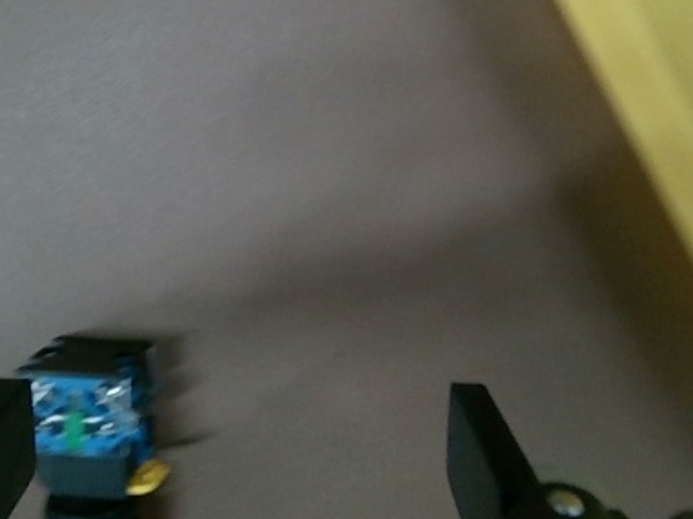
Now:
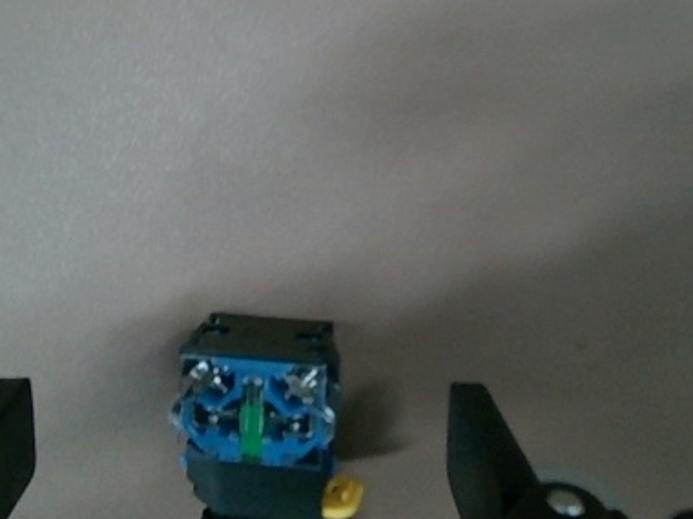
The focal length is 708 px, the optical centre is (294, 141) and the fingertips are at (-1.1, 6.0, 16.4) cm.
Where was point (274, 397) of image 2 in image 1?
[88, 405]
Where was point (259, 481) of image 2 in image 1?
[81, 469]
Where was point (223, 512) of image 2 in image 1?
[58, 493]
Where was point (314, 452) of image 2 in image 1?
[120, 445]
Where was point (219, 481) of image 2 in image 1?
[53, 470]
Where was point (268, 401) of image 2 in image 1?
[84, 408]
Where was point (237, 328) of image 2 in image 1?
[69, 351]
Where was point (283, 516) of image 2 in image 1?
[100, 494]
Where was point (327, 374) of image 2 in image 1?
[133, 384]
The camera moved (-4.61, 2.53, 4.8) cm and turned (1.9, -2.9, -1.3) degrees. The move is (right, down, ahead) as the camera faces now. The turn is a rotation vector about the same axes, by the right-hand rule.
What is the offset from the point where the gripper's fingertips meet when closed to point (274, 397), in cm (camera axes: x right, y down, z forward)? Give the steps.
Match in image 1: (88, 405)
Lens distortion: small
Corrected for the turn = (88, 405) rotated by (-1.9, 2.9, 1.3) degrees = (118, 424)
Shift in x = 118 - 274 = -156 px
Pixels from centre = 118 - 294 = -176 px
Depth = (focal length * move right - pixels from centre * move ahead) / shift = (708 * (-4.61) - (-176) * 4.8) / (-156) = (-3263.88 - (-844.8)) / (-156) = -2419.08 / (-156) = 15.5 cm
Right of the camera = (x - centre x) * depth / focal length = (274 - 294) * 15.5 / 708 = -0.4 cm
Down from the camera = (y - centre y) * depth / focal length = (397 - 141) * 15.5 / 708 = 5.6 cm
Offset = (right, down, depth) - fingertips = (-0.4, 5.6, 15.5) - (-1.1, 6.0, 16.4) = (0.7, -0.4, -0.9) cm
Is that point where the fingertips would close? yes
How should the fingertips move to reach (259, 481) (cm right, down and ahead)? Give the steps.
Match in image 1: (81, 469)
Lens distortion: small
Corrected for the turn = (81, 469) rotated by (-1.9, 2.9, 1.3) degrees = (109, 489)
Shift in x = 109 - 259 = -150 px
Pixels from centre = 109 - 294 = -185 px
Depth = (focal length * move right - pixels from centre * move ahead) / shift = (708 * (-4.61) - (-185) * 4.8) / (-150) = (-3263.88 - (-888)) / (-150) = -2375.88 / (-150) = 15.8 cm
Right of the camera = (x - centre x) * depth / focal length = (259 - 294) * 15.8 / 708 = -0.8 cm
Down from the camera = (y - centre y) * depth / focal length = (481 - 141) * 15.8 / 708 = 7.6 cm
Offset = (right, down, depth) - fingertips = (-0.8, 7.6, 15.8) - (-1.1, 6.0, 16.4) = (0.3, 1.6, -0.6) cm
Is that point where the fingertips would close? maybe
